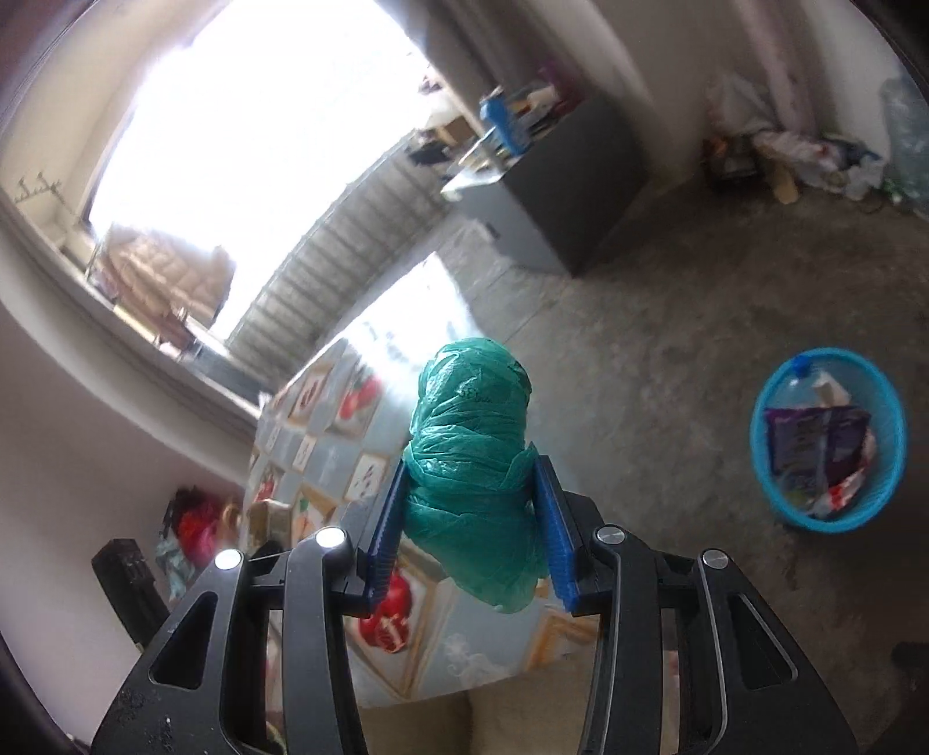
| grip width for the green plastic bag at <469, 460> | 3.9 cm. |
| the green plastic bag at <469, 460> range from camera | 10.8 cm. |
